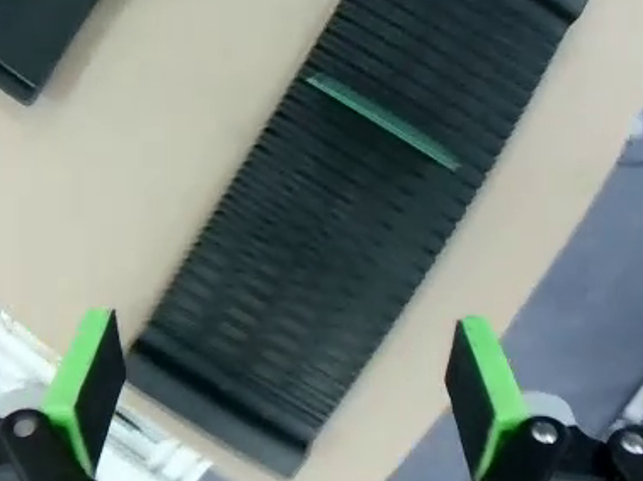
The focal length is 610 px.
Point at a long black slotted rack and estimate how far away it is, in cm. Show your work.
Location: (369, 175)
Edge pixels: (266, 128), (449, 237)
Size in the image = √((449 − 266)² + (237 − 128)²) = 213 px
Physical size ≈ 17.4 cm
Depth = focal length × physical size / size in the image = 610 × 17.4 / 213 = 49.8 cm
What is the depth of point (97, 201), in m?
0.526
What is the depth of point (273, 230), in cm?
49.1
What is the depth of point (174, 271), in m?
0.519
